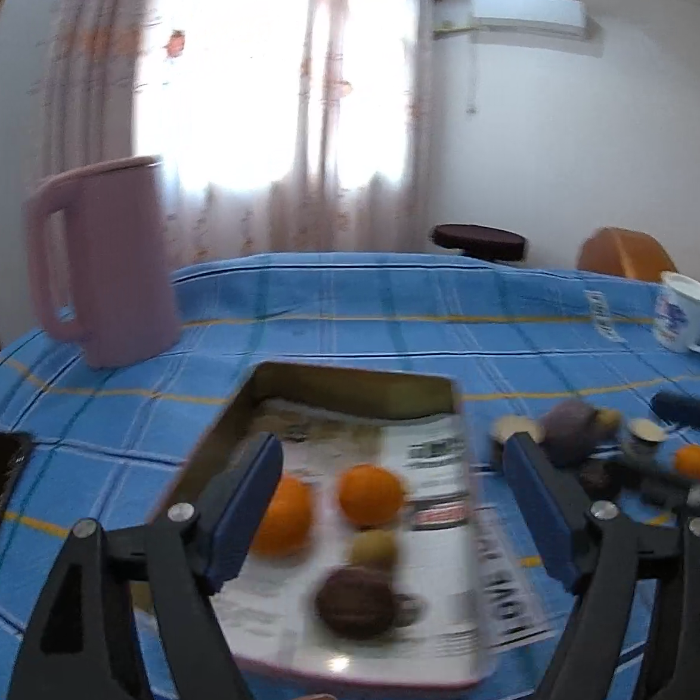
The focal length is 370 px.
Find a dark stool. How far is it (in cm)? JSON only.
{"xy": [483, 242], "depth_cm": 203.1}
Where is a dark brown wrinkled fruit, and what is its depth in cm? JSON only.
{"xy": [357, 603], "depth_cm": 12.2}
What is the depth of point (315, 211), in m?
1.44
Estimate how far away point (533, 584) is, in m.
0.15
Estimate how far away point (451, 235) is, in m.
2.08
